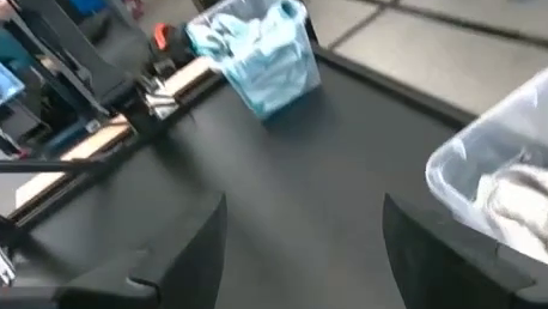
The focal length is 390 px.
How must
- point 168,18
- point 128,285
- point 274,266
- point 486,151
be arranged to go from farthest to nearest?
point 168,18 > point 274,266 > point 486,151 > point 128,285

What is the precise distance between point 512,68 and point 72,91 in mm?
2733

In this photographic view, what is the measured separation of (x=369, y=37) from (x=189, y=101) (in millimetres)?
1717

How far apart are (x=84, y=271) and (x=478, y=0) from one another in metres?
2.304

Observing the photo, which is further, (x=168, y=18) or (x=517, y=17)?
(x=168, y=18)

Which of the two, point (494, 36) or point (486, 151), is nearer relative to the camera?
point (486, 151)

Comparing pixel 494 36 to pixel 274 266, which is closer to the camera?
pixel 274 266

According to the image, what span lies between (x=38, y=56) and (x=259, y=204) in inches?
102.30

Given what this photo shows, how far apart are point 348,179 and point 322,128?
0.124 meters

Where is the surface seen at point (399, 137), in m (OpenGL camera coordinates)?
(0.186, 0.026, -0.576)

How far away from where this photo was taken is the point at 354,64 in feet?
2.352

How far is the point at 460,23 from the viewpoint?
2041mm

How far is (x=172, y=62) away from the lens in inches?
74.84

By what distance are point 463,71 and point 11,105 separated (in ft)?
8.986

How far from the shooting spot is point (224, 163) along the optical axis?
27.50 inches

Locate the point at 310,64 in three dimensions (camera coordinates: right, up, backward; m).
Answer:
(0.067, 0.167, -0.710)

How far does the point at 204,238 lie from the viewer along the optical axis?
0.262ft

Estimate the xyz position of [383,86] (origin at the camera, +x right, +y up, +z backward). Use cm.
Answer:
(18.5, 11.5, -65.0)

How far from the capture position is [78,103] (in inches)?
110.40

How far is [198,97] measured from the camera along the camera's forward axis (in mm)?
870

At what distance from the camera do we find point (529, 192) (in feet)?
1.068

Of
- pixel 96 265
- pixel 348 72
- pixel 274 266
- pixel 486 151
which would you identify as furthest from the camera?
pixel 348 72

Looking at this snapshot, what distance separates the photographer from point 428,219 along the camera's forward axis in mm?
87
